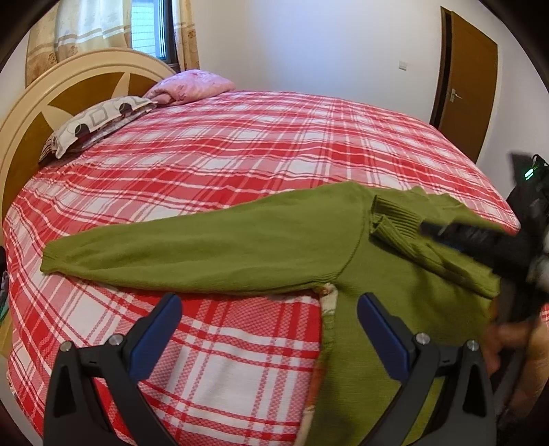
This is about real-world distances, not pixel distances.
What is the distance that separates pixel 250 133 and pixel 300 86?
72.89 inches

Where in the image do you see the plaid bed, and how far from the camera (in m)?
(240,143), 0.449 m

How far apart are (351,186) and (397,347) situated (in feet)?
0.87

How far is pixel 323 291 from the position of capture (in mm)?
174

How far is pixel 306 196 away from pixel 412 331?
210mm

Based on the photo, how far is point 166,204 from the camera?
0.28 meters

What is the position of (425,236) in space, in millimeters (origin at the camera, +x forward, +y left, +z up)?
(209, -195, -3)

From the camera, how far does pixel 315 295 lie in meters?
0.18

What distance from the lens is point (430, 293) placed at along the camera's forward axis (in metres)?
0.17

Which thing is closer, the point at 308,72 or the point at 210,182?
the point at 210,182

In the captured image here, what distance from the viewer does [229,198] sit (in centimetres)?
29.6

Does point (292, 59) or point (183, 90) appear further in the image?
point (292, 59)

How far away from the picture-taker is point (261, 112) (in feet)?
2.18

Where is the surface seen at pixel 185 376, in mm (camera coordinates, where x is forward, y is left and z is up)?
(124, 63, -108)

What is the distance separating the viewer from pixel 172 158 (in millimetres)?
404

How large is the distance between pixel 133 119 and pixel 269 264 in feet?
3.55

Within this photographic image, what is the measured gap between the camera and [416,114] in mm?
1594

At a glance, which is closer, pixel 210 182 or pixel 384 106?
pixel 210 182

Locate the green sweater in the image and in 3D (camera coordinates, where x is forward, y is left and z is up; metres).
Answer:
(377, 268), at (0.193, -0.112, -0.034)
